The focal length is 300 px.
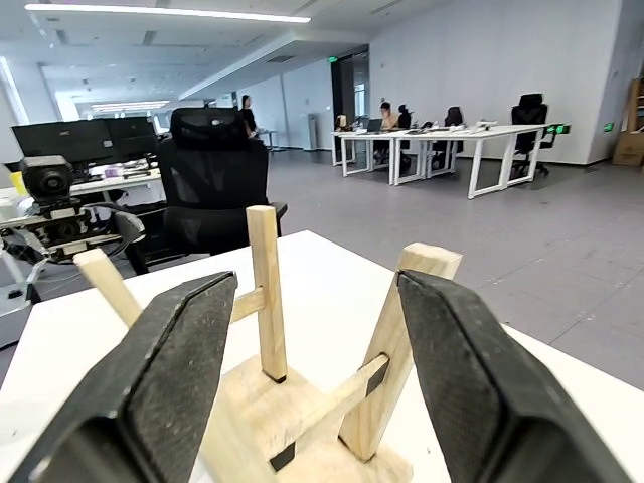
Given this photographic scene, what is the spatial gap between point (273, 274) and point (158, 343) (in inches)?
8.60

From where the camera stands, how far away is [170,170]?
129.9 centimetres

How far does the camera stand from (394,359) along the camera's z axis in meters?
0.23

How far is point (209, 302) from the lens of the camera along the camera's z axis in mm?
82

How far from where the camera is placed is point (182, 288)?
7.9 cm

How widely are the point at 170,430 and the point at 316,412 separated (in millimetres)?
133

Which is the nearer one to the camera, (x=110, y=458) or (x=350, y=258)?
(x=110, y=458)

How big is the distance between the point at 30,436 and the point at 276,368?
0.31 m

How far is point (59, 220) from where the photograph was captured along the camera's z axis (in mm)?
300

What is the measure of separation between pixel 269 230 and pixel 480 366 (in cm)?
21.9

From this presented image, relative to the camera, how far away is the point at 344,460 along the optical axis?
0.916 ft

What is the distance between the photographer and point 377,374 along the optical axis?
0.22m

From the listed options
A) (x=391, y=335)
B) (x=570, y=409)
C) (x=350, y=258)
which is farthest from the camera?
(x=350, y=258)

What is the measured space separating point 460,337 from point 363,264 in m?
0.64

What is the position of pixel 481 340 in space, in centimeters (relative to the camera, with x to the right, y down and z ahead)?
(3.2, 1.5, 5.9)

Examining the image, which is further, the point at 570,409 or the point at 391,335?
the point at 391,335

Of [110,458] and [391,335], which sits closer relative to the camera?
[110,458]

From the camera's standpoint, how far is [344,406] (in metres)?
0.20

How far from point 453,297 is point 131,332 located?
2.75 inches

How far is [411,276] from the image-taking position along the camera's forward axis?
9.2 centimetres

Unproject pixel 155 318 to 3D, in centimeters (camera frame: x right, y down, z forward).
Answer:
(-3.5, 1.2, 6.6)

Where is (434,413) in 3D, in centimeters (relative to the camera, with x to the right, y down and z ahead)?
(2.8, 3.7, 7.5)

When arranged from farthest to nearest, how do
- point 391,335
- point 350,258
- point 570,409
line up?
point 350,258, point 391,335, point 570,409
